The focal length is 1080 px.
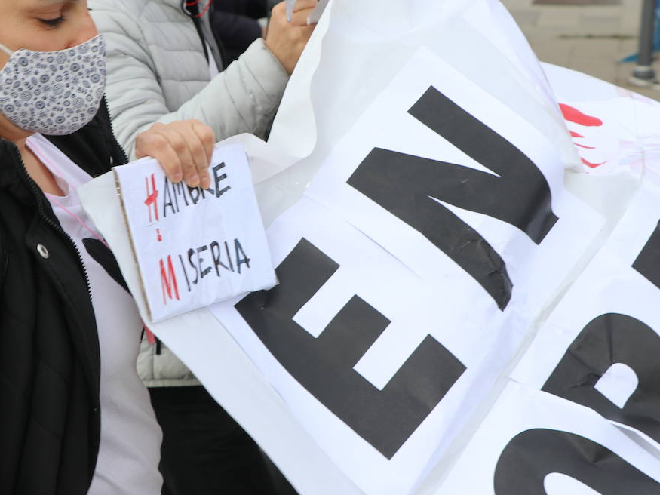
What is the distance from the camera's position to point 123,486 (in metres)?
1.82

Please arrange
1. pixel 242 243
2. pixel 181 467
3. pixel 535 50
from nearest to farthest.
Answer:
pixel 242 243, pixel 181 467, pixel 535 50

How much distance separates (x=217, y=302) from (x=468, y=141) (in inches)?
20.5

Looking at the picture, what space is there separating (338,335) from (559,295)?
0.39 meters

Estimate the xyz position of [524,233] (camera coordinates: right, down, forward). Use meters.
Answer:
(0.33, -0.02, 1.86)

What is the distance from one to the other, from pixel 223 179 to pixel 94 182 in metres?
0.23

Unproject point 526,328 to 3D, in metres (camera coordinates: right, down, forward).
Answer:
(0.33, 0.14, 1.83)

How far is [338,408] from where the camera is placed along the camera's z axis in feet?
5.77

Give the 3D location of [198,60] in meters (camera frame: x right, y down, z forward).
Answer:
(-0.32, -0.45, 2.59)

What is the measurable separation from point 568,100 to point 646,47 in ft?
19.2

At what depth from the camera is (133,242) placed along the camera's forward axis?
1683 millimetres

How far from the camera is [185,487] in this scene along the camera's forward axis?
260cm

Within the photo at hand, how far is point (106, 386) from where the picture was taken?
175 centimetres

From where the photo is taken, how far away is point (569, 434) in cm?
176

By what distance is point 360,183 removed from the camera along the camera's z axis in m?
1.87

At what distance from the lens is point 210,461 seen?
254cm

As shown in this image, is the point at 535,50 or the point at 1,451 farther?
the point at 535,50

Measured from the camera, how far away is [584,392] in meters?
1.80

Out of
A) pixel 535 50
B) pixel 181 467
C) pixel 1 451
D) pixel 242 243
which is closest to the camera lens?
pixel 1 451

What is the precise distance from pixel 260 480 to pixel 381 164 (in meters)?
1.05

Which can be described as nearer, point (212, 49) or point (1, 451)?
point (1, 451)

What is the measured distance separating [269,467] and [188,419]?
49 centimetres
